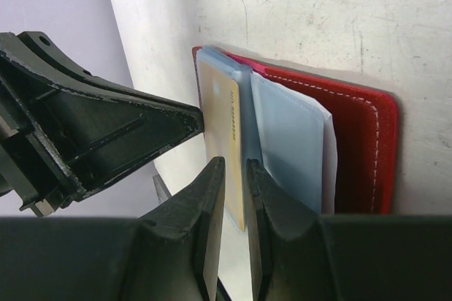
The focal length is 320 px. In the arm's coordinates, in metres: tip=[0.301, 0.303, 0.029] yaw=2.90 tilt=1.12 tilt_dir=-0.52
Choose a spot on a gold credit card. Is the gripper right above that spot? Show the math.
Gold credit card: at (218, 87)
Going straight down, the gripper lands at: (269, 151)
Offset right in the image: about -0.032 m
Offset up in the image: about 0.023 m
Image right, in the arm's axes = (cos(yaw), sin(yaw)) = (cos(2.90), sin(2.90)) = (-0.971, 0.239)
Image up, in the arm's axes = (-sin(yaw), cos(yaw)) = (-0.239, -0.971)
Move = offset right * image right + offset up * image up = -0.032 * (-0.971, 0.239) + 0.023 * (-0.239, -0.971) = (0.026, -0.030) m
New position = tip + move = (0.301, 0.303) + (0.026, -0.030) = (0.327, 0.273) m
Length of the move = sqrt(0.026^2 + (-0.030)^2) = 0.040 m
Lined up (within 0.02 m)? 0.040 >= 0.02, so no
